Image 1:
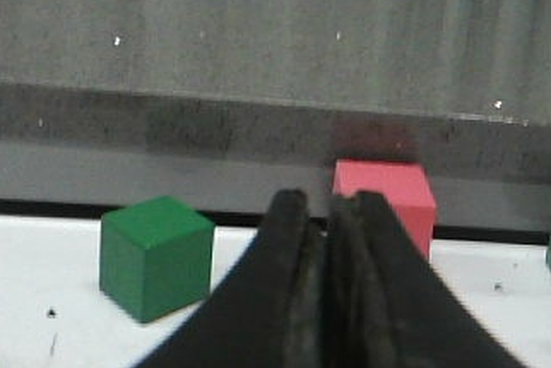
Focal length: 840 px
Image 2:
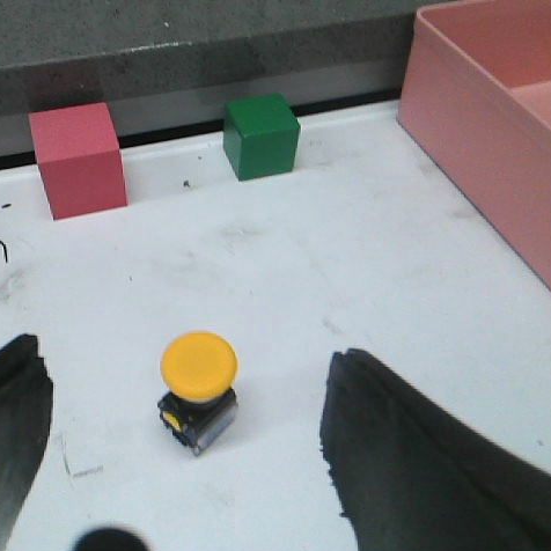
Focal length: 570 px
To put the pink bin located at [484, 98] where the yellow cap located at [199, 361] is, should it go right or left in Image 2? left
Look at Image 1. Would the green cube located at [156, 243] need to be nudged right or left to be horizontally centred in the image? right
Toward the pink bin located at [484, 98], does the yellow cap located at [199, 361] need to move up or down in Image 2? up
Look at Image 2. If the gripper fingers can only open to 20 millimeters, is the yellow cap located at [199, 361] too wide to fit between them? yep
